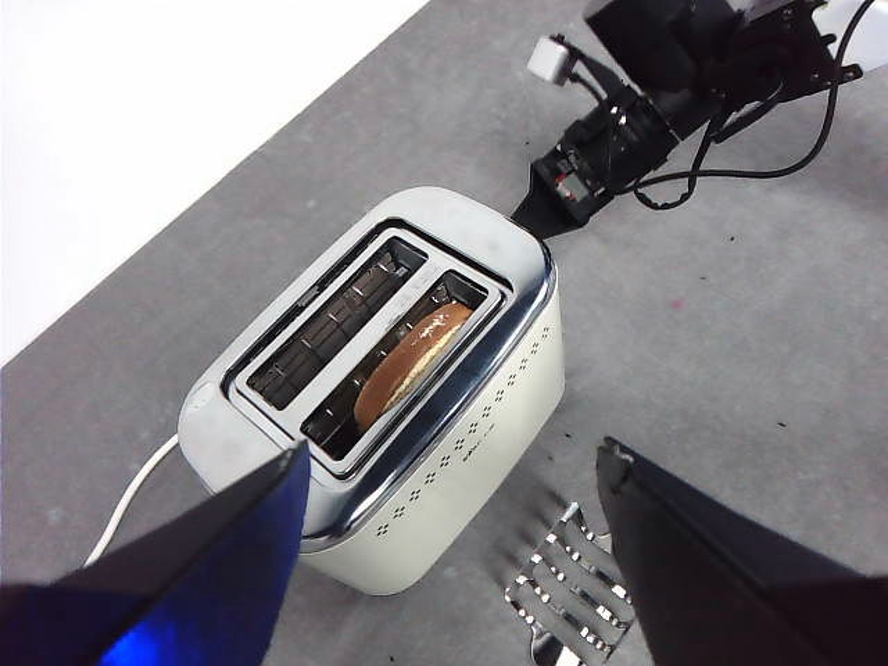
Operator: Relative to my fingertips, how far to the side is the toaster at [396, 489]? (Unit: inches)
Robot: Left by 1.3in
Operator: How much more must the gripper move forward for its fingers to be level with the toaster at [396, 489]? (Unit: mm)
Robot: 183mm
